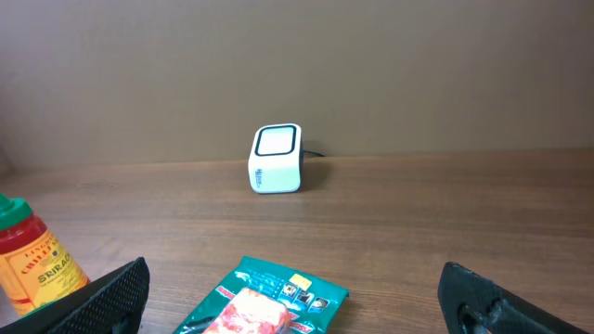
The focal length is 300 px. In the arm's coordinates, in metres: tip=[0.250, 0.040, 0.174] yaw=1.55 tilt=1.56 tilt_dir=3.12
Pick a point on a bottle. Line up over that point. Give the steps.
Bottle: pixel (42, 275)
Going straight down, the gripper lands: below the picture
Offset right in the picture ≈ -0.243 m
Offset up in the picture ≈ 0.131 m
Picture right, in the arm's axes = (cos(yaw), sin(yaw)) = (cos(1.55), sin(1.55)) = (0.021, 1.000)
Picture up, in the arm's axes = (-sin(yaw), cos(yaw)) = (-1.000, 0.021)
Move = offset right * picture right + offset up * picture up = -0.243 * (0.021, 1.000) + 0.131 * (-1.000, 0.021) = (-0.136, -0.240) m
Target = tip + move = (0.250, 0.040) + (-0.136, -0.240) = (0.114, -0.200) m
Length of the move = sqrt((-0.136)^2 + (-0.240)^2) = 0.276 m
Already lined up (within 0.02 m)? 0.276 >= 0.02, so no
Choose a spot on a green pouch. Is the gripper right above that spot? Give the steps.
Green pouch: pixel (312, 298)
Going straight down, the gripper lands: below the picture
Offset right in the picture ≈ -0.004 m
Offset up in the picture ≈ 0.140 m
Picture right, in the arm's axes = (cos(yaw), sin(yaw)) = (cos(1.55), sin(1.55)) = (0.021, 1.000)
Picture up, in the arm's axes = (-sin(yaw), cos(yaw)) = (-1.000, 0.021)
Move = offset right * picture right + offset up * picture up = -0.004 * (0.021, 1.000) + 0.140 * (-1.000, 0.021) = (-0.140, -0.001) m
Target = tip + move = (0.250, 0.040) + (-0.140, -0.001) = (0.110, 0.039) m
Length of the move = sqrt((-0.140)^2 + (-0.001)^2) = 0.140 m
Lined up (within 0.02 m)? 0.140 >= 0.02, so no
